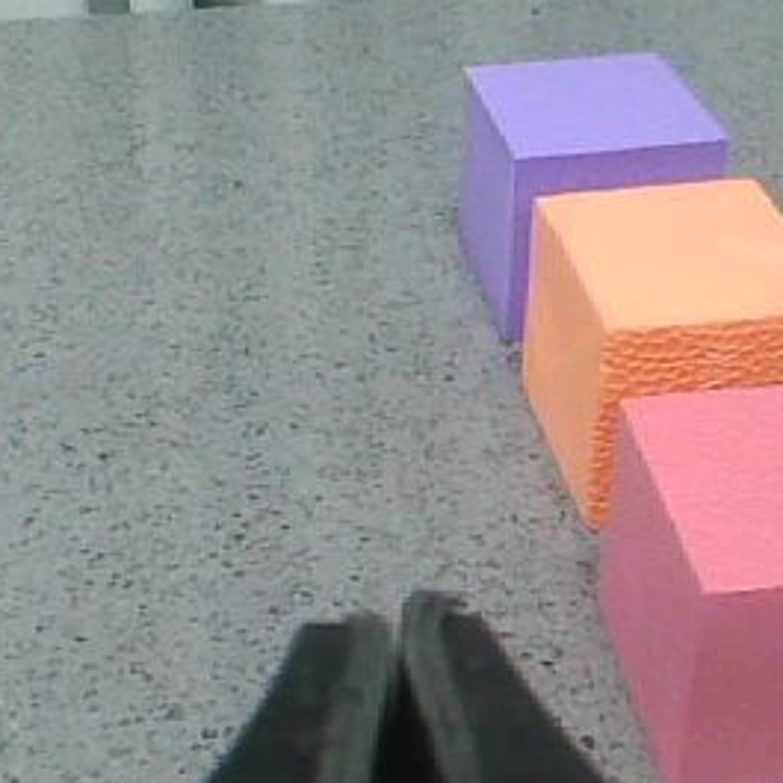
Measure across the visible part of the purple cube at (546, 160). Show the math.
Real size ≈ 8.0 cm
Endpoints: (458, 230), (667, 66)
Size in the image = sqrt((667 - 458)^2 + (230 - 66)^2) = 266 px
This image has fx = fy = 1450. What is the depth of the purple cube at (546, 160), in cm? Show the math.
Distance from the camera = focal length * real size / size in the image = 1450 * 8.0 / 266 = 43.6 cm
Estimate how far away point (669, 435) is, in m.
0.291
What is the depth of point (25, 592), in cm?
33.9
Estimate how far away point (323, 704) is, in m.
0.102
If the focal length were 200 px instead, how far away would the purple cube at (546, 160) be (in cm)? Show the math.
Distance from the camera = focal length * real size / size in the image = 200 * 8.0 / 266 = 6.0 cm
